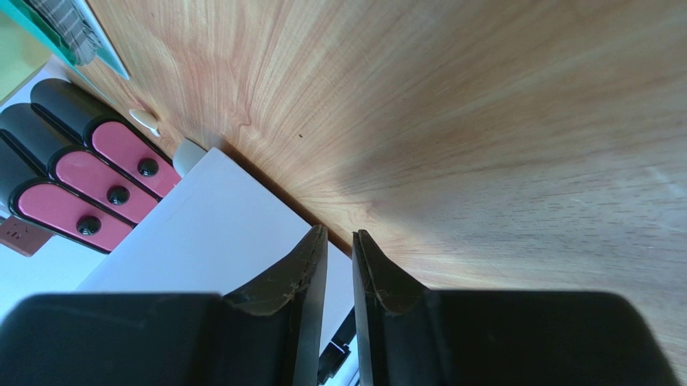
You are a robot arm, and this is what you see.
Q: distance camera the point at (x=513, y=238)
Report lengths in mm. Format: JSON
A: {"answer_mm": 95}
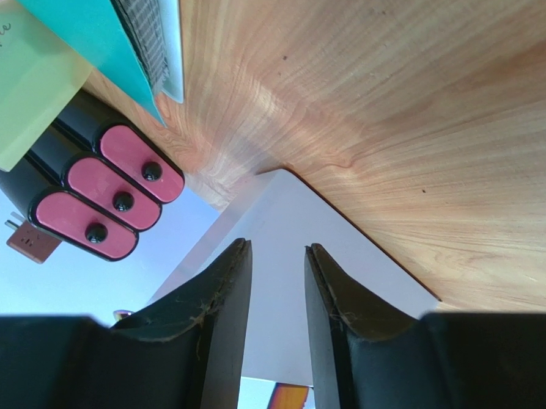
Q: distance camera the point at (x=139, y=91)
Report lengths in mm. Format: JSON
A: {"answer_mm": 209}
